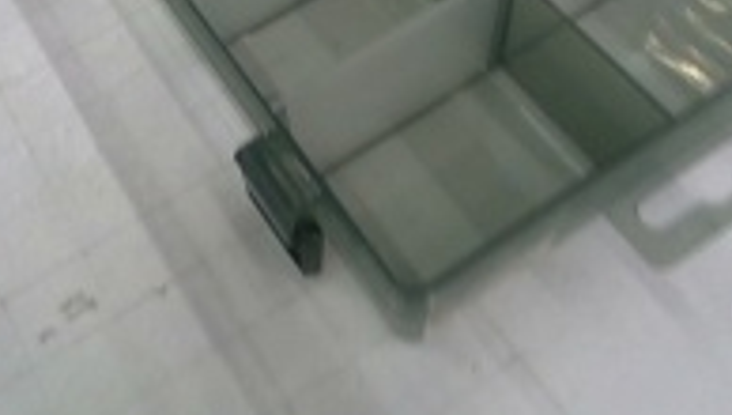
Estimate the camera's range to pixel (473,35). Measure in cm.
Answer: 19.3 cm
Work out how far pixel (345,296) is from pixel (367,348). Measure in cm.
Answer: 1.3 cm
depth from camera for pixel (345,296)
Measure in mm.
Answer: 194 mm
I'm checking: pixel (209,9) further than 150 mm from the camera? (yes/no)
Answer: yes
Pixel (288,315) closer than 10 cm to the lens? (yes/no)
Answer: no
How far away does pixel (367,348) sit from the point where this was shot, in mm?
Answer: 190 mm
